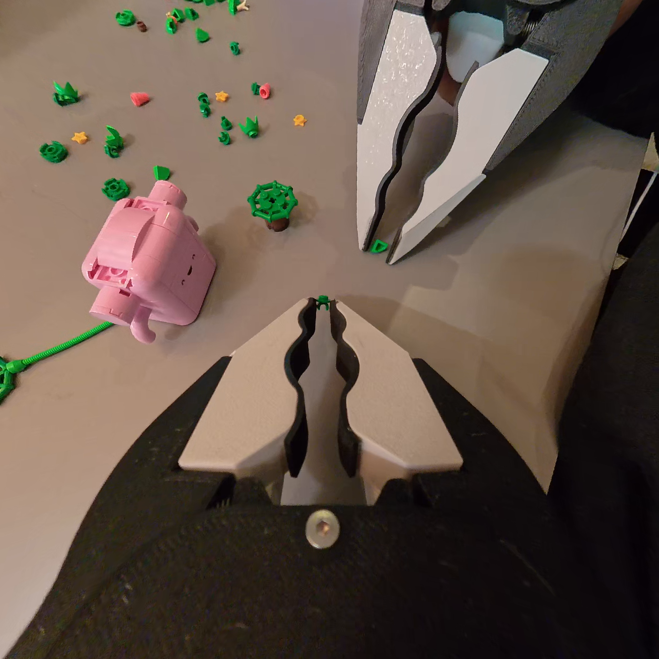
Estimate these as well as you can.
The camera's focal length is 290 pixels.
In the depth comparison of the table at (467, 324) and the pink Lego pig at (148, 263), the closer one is the pink Lego pig.
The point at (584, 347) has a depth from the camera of sixteen centimetres.
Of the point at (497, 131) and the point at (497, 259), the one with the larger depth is the point at (497, 259).
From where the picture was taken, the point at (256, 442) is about seven centimetres away.
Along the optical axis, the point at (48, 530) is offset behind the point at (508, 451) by seven centimetres.
